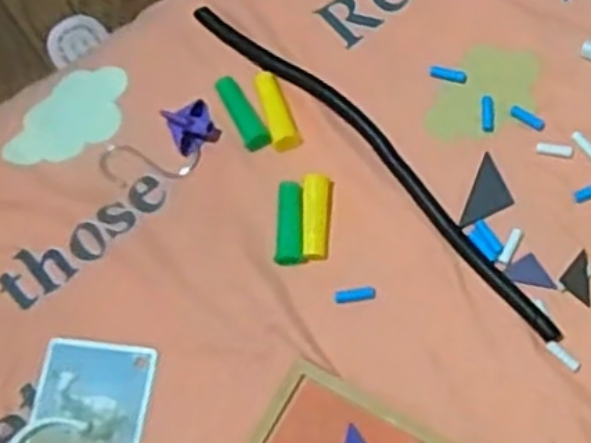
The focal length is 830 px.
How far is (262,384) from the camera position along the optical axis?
0.57m

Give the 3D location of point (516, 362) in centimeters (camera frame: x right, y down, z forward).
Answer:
(14.3, 9.1, 52.4)

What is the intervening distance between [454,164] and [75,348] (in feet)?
0.91

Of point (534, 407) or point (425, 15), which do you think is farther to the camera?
point (425, 15)

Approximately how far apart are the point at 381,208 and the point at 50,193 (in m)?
0.23

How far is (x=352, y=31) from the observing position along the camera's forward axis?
63.0cm

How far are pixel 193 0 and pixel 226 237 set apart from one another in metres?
0.20

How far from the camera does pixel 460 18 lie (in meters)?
0.61

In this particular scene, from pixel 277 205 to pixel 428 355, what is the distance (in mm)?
149

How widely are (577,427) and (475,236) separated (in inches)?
5.58

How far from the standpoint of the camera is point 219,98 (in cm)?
62.6

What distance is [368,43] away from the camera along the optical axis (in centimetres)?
61.9

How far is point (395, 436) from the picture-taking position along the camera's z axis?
530 mm

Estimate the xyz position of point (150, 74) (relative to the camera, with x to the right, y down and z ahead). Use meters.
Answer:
(-0.101, -0.109, 0.648)

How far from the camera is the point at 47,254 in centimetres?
61.9

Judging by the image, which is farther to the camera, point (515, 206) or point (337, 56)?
point (337, 56)

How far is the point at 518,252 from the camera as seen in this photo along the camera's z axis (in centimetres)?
54.6

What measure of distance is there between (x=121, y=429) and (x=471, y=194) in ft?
0.90

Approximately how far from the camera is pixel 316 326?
56.0cm

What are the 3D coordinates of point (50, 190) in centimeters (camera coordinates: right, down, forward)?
(-16.3, -2.3, 63.1)
